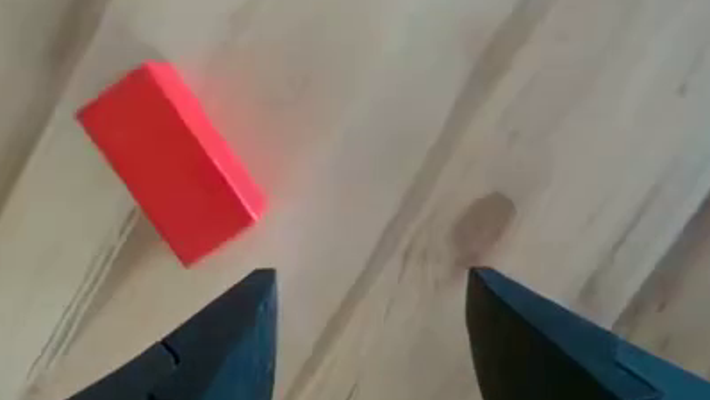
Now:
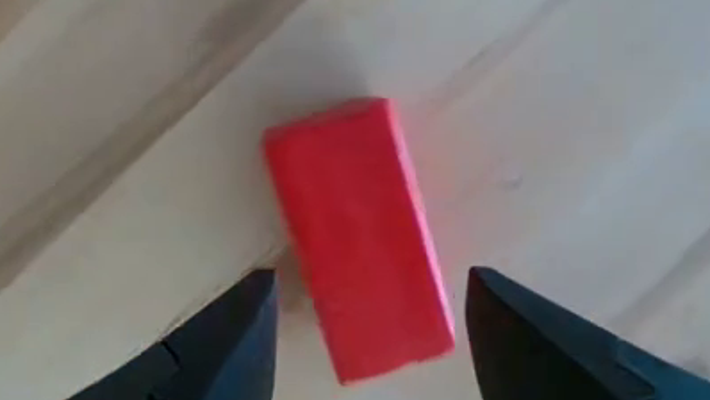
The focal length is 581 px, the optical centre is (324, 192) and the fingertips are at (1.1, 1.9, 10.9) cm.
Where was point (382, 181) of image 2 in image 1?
[168, 121]
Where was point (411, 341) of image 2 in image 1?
[224, 229]
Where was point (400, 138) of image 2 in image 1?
[165, 84]
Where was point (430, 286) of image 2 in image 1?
[227, 189]
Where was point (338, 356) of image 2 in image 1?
[179, 252]
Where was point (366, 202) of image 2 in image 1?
[163, 141]
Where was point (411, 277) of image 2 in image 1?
[214, 189]
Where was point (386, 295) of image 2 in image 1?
[195, 200]
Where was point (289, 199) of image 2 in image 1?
[108, 151]
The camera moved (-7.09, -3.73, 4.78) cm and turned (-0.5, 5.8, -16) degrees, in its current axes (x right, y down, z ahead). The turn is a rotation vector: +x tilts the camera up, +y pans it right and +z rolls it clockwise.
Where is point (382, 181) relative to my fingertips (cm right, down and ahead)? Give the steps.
In image 1: (168, 121)
Lens distortion: small
Corrected for the turn = (168, 121) rotated by (0.5, -5.8, 16) degrees = (131, 64)
Parallax in x = 131 - 382 = -251 px
Pixels from centre = 131 - 324 = -193 px
Depth = (focal length * move right - pixels from centre * move ahead) / parallax = (581 * (-7.09) - (-193) * 4.78) / (-251) = (-4119.29 - (-922.54)) / (-251) = -3196.75 / (-251) = 12.7 cm
Right of the camera = (x - centre x) * depth / focal length = (382 - 324) * 12.7 / 581 = 1.3 cm
Down from the camera = (y - centre y) * depth / focal length = (181 - 192) * 12.7 / 581 = -0.2 cm
Offset = (right, down, depth) - fingertips = (1.3, -0.2, 12.7) - (1.1, 1.9, 10.9) = (0.2, -2.1, 1.8) cm
Between the fingers? no
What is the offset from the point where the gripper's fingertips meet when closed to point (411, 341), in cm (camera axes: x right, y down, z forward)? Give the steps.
In image 1: (224, 229)
Lens distortion: small
Corrected for the turn = (224, 229) rotated by (0.5, -5.8, 16) degrees = (157, 187)
Parallax in x = 157 - 411 = -254 px
Pixels from centre = 157 - 324 = -167 px
Depth = (focal length * move right - pixels from centre * move ahead) / parallax = (581 * (-7.09) - (-167) * 4.78) / (-254) = (-4119.29 - (-798.26)) / (-254) = -3321.03 / (-254) = 13.1 cm
Right of the camera = (x - centre x) * depth / focal length = (411 - 324) * 13.1 / 581 = 2.0 cm
Down from the camera = (y - centre y) * depth / focal length = (341 - 192) * 13.1 / 581 = 3.4 cm
Offset = (right, down, depth) - fingertips = (2.0, 3.4, 13.1) - (1.1, 1.9, 10.9) = (0.9, 1.5, 2.2) cm
Between the fingers? no
